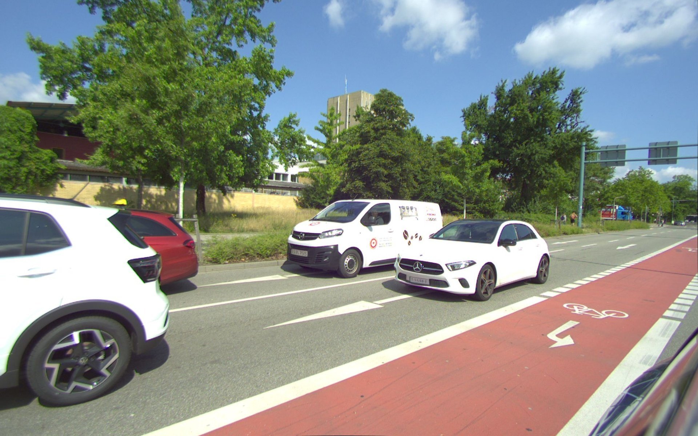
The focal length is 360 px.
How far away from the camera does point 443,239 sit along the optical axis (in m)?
7.39

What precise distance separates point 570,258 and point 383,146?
1810 cm

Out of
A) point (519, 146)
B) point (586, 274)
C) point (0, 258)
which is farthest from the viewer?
point (519, 146)

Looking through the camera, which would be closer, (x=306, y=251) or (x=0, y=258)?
(x=0, y=258)

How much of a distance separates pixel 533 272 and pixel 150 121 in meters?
8.99

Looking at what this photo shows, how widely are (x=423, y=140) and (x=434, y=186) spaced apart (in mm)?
6005

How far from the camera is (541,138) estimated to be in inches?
1621

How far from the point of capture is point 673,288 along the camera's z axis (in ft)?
25.5

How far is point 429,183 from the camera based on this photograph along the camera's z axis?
136 feet

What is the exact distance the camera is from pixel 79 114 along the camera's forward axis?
14.1 m

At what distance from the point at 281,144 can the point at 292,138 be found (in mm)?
982

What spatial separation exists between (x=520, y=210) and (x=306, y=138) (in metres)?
34.2

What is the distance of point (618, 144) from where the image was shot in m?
30.8

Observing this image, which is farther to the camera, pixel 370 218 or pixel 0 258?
pixel 370 218

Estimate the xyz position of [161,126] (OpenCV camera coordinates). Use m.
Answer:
(-4.32, -1.99, 8.55)

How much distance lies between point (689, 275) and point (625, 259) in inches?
146

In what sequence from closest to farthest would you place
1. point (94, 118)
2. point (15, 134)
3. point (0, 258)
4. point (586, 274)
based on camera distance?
point (0, 258) < point (586, 274) < point (94, 118) < point (15, 134)

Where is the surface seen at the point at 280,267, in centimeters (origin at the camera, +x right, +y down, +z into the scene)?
(-169, 137, 956)

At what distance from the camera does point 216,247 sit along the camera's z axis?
9.39m

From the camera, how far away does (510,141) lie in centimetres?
4394

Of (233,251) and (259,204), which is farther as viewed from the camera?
(259,204)

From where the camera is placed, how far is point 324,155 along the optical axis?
25178mm

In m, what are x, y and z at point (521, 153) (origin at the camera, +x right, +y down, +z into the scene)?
(20.22, -6.63, 41.15)
